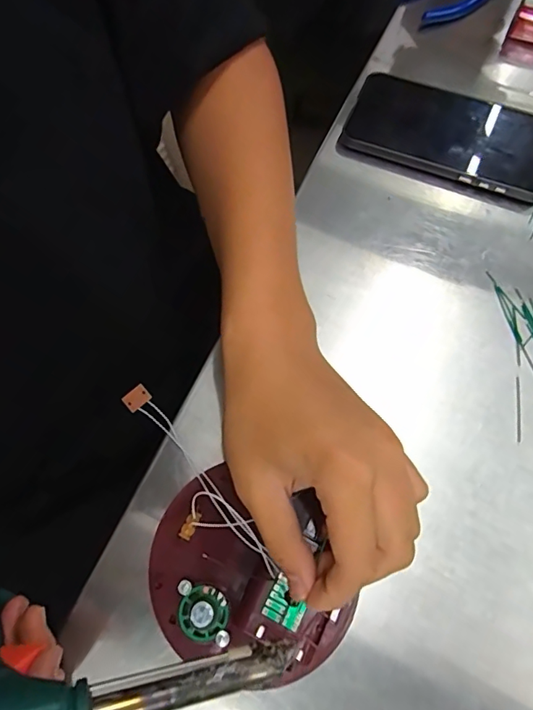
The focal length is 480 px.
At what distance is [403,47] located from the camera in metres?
0.57

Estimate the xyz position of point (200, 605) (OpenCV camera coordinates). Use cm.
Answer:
(-3.7, 14.1, 27.7)

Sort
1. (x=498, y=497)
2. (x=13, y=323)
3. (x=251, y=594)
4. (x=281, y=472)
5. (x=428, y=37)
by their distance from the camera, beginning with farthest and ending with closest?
(x=428, y=37), (x=13, y=323), (x=498, y=497), (x=251, y=594), (x=281, y=472)

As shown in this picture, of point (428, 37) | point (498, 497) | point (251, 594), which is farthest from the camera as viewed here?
point (428, 37)

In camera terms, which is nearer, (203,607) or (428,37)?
(203,607)

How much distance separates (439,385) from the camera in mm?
330

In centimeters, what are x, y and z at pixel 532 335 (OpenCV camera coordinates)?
(18.6, -1.4, 33.7)

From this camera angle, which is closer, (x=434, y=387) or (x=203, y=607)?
(x=203, y=607)

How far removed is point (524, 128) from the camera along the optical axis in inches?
14.90

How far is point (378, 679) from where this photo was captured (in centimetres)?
27.8

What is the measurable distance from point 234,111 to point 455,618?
1.087ft

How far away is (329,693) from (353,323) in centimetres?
22.7

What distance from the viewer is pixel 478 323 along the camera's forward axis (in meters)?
0.34

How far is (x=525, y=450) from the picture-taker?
0.31m

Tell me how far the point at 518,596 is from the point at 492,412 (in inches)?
4.31

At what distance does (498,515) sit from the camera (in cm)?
30.0

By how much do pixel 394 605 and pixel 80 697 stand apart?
172 millimetres

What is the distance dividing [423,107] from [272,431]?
30.8 centimetres

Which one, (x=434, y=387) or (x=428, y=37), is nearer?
(x=434, y=387)

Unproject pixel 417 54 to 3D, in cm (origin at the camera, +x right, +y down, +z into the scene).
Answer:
(18.2, -36.4, 57.4)

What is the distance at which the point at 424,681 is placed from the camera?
0.28 m

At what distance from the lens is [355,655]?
28.1 cm

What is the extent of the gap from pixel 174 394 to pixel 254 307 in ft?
0.47
